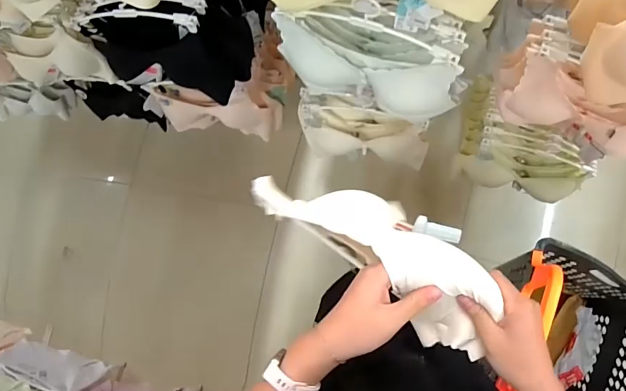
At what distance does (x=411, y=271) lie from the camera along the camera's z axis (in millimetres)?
361

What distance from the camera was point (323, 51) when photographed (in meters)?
0.689

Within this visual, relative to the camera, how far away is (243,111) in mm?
1053

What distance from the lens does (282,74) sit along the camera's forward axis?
1.102m

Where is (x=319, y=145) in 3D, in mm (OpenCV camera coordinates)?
(13, -123, 1089)

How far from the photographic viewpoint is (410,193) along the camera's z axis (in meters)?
1.431

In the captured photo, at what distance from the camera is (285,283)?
4.743 ft

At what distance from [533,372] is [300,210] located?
0.939 ft

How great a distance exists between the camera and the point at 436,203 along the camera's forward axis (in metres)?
1.488

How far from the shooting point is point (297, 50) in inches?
27.95

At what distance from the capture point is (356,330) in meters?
0.343

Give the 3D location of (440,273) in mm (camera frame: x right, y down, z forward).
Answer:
(107, 64, 354)

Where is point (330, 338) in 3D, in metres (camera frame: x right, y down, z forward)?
(0.013, 0.118, 0.351)
